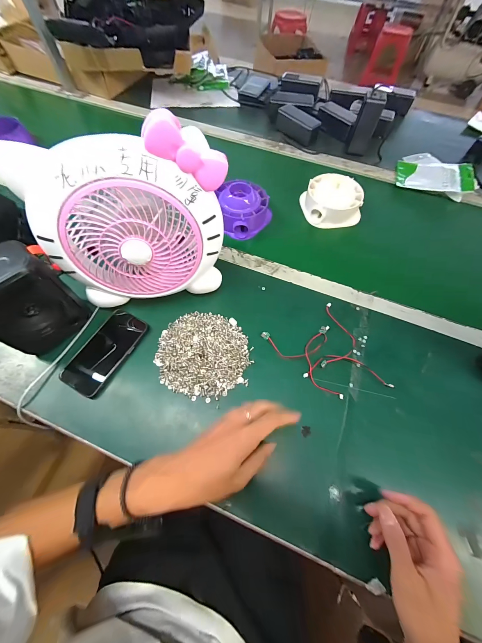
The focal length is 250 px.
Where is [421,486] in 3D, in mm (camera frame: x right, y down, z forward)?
(261, 238, 356)

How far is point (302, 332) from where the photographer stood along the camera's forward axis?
444 mm

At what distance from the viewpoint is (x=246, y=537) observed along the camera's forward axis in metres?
0.389

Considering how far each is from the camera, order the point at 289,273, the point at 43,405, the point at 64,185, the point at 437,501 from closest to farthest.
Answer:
the point at 64,185 → the point at 437,501 → the point at 43,405 → the point at 289,273

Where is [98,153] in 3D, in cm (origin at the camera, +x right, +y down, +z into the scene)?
(-15.8, -18.6, 27.4)

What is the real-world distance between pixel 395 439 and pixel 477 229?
1.814 ft

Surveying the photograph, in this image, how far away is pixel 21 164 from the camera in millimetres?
274

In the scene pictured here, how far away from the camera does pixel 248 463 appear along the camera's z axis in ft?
0.955

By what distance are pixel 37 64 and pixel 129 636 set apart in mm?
1462

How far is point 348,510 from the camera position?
0.339 meters

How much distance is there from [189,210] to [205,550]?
19.85 inches

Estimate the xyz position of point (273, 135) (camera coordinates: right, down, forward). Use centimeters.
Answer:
(10.1, -57.4, 76.2)

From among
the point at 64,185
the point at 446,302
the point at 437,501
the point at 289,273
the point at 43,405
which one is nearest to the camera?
the point at 64,185

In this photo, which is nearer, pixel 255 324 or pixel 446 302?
pixel 255 324

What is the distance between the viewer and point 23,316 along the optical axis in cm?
36.5

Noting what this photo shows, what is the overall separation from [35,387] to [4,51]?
1125 mm

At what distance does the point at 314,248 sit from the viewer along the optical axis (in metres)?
0.654

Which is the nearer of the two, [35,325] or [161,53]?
[35,325]

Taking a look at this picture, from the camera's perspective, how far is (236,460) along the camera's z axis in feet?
0.893

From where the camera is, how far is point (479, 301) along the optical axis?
55.5 cm

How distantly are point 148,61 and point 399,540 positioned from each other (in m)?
1.189

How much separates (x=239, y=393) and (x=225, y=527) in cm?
21.3

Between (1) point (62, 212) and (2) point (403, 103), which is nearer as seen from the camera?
(1) point (62, 212)
